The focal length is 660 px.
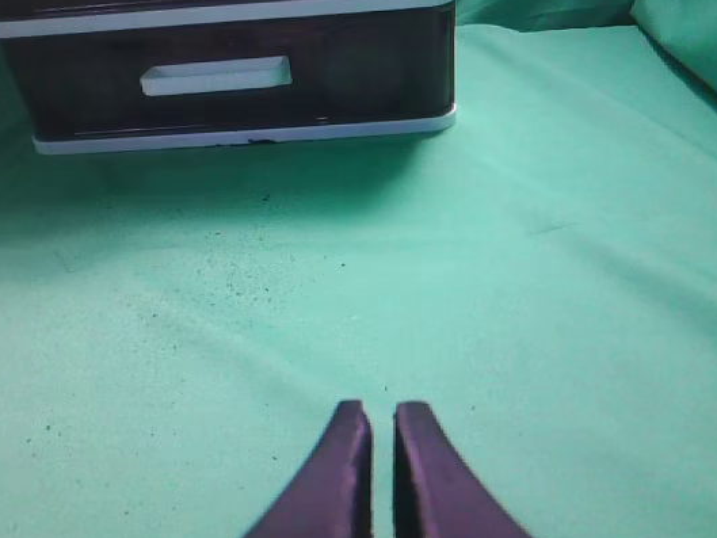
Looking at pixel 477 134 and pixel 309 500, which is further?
pixel 477 134

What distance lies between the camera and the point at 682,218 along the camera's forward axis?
1.247 ft

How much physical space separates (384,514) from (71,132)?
415mm

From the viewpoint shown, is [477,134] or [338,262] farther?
[477,134]

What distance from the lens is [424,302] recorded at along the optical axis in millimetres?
350

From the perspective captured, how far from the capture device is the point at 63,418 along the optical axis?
1.046ft

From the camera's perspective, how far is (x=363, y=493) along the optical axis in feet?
0.317

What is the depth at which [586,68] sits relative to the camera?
55.6 centimetres

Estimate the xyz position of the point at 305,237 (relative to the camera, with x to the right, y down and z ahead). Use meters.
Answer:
(-0.033, -0.019, 0.410)

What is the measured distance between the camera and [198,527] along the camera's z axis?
0.265m

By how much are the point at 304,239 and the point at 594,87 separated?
282mm

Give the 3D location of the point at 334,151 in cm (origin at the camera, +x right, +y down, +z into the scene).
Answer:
(-1.8, -8.8, 49.3)

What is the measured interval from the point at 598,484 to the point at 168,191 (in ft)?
1.126

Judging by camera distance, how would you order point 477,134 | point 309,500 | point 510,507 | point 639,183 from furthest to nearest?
point 477,134 > point 639,183 > point 510,507 > point 309,500

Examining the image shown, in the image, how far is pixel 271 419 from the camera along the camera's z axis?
0.301 metres

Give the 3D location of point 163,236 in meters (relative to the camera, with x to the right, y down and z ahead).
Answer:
(-0.125, -0.021, 0.430)

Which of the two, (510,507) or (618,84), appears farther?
(618,84)

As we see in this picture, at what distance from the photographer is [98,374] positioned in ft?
1.111

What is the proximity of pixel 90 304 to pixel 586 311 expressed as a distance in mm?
270

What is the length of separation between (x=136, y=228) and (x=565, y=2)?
49.7 cm

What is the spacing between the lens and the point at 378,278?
0.370 m

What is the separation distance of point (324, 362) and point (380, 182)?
166mm

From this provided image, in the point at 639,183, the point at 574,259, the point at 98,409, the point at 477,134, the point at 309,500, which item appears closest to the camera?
the point at 309,500
